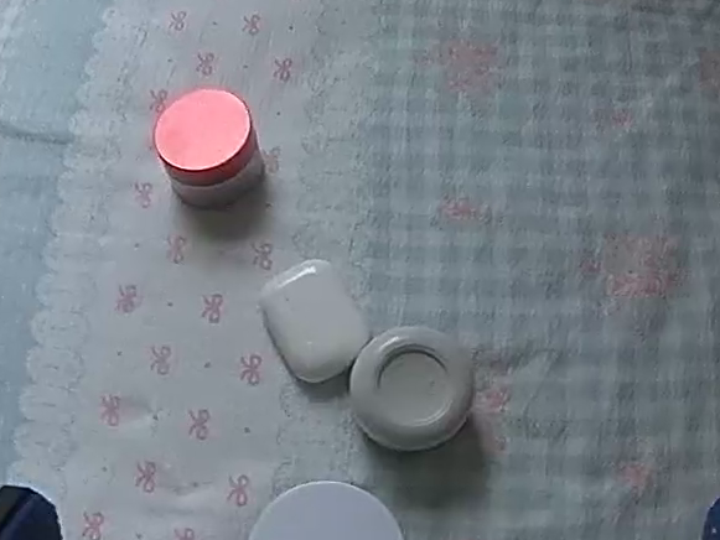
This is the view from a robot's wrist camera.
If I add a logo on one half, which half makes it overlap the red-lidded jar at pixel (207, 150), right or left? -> left
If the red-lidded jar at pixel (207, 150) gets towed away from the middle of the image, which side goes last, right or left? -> right
